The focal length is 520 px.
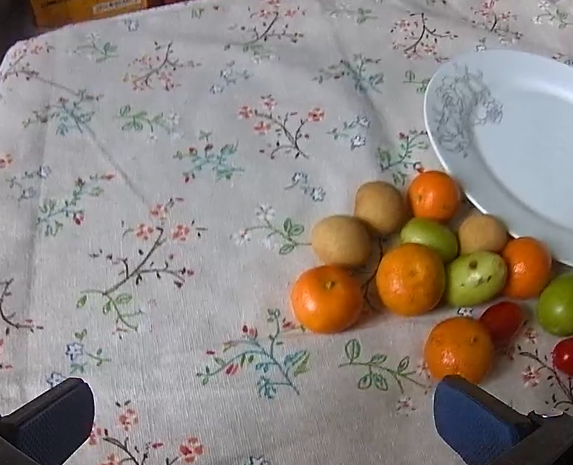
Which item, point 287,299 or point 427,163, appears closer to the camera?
point 287,299

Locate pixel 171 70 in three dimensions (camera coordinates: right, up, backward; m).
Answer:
(-0.083, 0.119, -0.363)

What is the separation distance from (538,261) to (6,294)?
27.7 centimetres

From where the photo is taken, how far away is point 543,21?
16.74 inches

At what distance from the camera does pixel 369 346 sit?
245 millimetres

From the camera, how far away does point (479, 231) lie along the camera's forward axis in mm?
261

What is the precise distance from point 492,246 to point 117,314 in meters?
0.194

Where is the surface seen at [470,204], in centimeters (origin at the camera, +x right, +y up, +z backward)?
(10.9, 1.7, -29.7)

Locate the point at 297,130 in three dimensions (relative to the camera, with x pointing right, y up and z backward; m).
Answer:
(0.007, 0.065, -0.329)

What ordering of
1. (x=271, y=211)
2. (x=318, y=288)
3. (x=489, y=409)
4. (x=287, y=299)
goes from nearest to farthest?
(x=489, y=409) < (x=318, y=288) < (x=287, y=299) < (x=271, y=211)

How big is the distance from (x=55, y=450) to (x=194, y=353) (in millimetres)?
129

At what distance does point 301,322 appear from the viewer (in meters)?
0.240

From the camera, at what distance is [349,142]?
322mm

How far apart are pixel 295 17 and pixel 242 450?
324 mm

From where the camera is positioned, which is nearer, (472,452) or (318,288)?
(472,452)

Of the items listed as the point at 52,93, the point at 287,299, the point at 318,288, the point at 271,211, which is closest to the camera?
the point at 318,288

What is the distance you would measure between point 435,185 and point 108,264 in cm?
18.0

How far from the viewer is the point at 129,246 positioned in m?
0.274

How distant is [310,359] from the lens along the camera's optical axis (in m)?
0.240

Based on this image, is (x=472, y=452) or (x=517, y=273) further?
(x=517, y=273)

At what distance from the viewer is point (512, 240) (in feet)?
0.838

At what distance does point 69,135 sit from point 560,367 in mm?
323

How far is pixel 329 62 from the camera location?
14.62 inches
